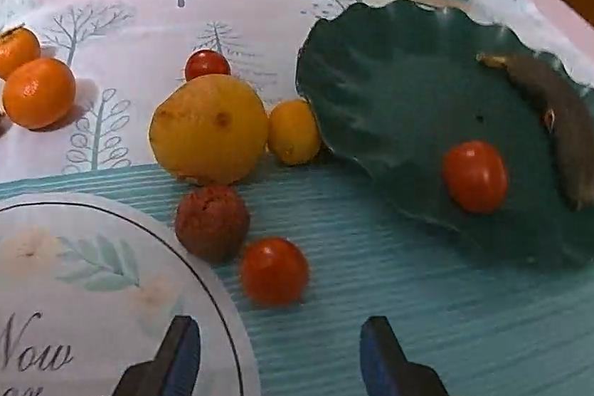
The true width of the small tomato is 2.7 cm.
